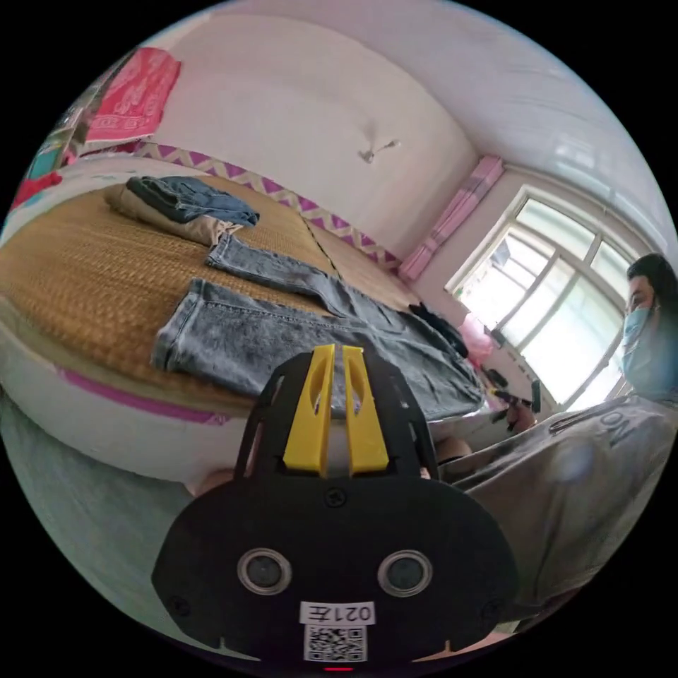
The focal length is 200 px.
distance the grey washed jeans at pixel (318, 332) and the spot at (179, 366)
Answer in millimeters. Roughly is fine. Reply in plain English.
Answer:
The distance separating the grey washed jeans at pixel (318, 332) and the spot at (179, 366) is roughly 334mm.
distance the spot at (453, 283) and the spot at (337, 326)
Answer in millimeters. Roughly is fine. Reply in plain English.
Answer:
The distance separating the spot at (453, 283) and the spot at (337, 326) is roughly 3113mm.
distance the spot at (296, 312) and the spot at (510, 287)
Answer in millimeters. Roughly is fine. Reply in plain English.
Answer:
The distance separating the spot at (296, 312) and the spot at (510, 287) is roughly 3284mm.
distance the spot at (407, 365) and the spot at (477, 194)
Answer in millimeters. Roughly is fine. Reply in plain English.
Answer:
The distance separating the spot at (407, 365) and the spot at (477, 194) is roughly 3803mm.
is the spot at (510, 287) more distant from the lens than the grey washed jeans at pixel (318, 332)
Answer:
Yes.
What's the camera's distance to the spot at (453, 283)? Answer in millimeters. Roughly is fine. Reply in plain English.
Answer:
Seen from the camera, the spot at (453, 283) lies at a depth of 2881mm.
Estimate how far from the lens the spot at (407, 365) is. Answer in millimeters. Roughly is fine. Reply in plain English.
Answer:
From the lens, the spot at (407, 365) is about 703mm away.
